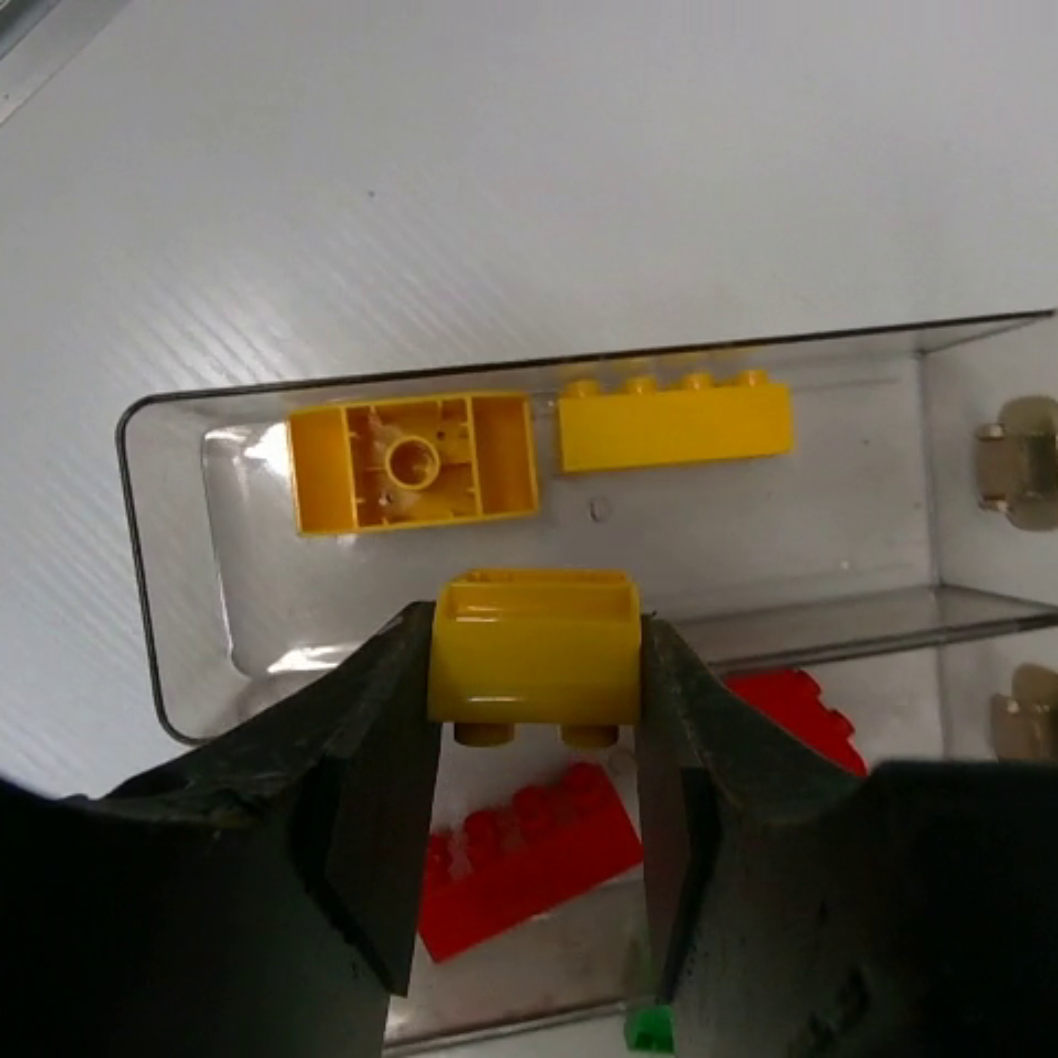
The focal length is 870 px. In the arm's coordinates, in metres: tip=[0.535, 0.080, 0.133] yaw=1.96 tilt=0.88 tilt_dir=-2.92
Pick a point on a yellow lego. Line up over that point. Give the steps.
Yellow lego: at (702, 419)
Spot straight below the gripper: (537, 633)
Offset right in the image: about 0.055 m
Offset up in the image: about 0.047 m
Image right, in the arm's axes = (cos(yaw), sin(yaw)) = (cos(1.96), sin(1.96)) = (-0.379, 0.925)
Image up, in the arm's axes = (-sin(yaw), cos(yaw)) = (-0.925, -0.379)
Move = offset right * image right + offset up * image up = 0.055 * (-0.379, 0.925) + 0.047 * (-0.925, -0.379) = (-0.064, 0.033) m
Goal = tip + move = (0.535, 0.080) + (-0.064, 0.033) = (0.471, 0.113) m
Distance to move = sqrt((-0.064)^2 + 0.033^2) = 0.072 m
Lined up to begin with (within 0.02 m)? 0.072 >= 0.02, so no
